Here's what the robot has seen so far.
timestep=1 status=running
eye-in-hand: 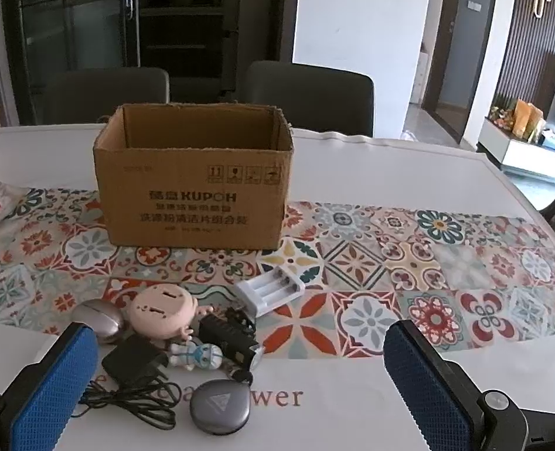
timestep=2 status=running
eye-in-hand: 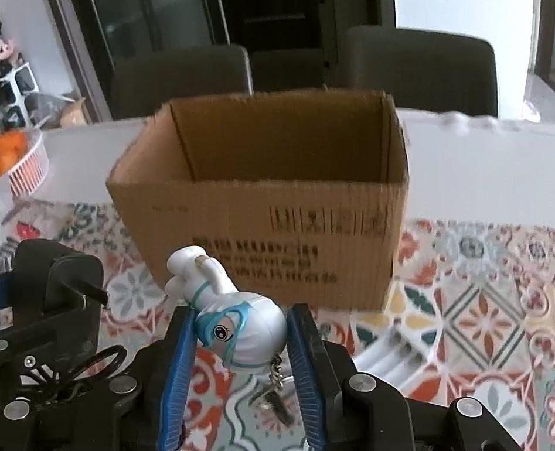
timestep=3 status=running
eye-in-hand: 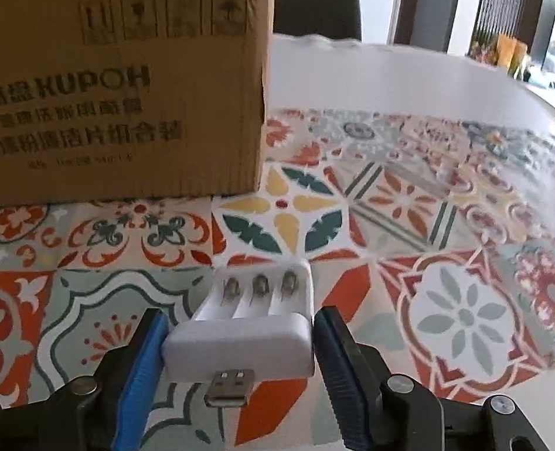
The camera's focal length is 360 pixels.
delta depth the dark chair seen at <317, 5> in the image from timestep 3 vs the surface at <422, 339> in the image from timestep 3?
Approximately 49.8 cm.

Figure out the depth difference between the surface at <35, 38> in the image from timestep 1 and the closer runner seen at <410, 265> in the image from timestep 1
The surface at <35, 38> in the image from timestep 1 sits 86.8 cm further back.

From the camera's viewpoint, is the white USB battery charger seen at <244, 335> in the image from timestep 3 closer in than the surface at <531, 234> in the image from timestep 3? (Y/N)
Y

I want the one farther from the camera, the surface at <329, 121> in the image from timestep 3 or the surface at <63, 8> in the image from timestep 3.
The surface at <329, 121> in the image from timestep 3 is the farther one.

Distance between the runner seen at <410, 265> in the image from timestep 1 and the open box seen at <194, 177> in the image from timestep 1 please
It's about 32.1 cm.

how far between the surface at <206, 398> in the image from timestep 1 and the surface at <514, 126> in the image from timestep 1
Just about 280.0 cm.

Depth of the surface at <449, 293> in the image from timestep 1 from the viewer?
I'd estimate 45.6 cm.

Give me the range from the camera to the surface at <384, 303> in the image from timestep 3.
Approximately 18.4 cm.

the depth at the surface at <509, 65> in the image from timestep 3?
Maybe 191.3 cm.

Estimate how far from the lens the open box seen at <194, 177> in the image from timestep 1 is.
It's about 39.4 cm away.

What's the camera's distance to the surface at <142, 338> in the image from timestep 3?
Roughly 9.3 cm from the viewpoint.

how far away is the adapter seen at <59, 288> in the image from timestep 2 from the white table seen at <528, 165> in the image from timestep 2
About 59.8 cm apart.

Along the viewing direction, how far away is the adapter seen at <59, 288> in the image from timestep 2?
I'd say 12.2 cm.

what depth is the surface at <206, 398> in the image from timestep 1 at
The surface at <206, 398> in the image from timestep 1 sits about 28.5 cm away.

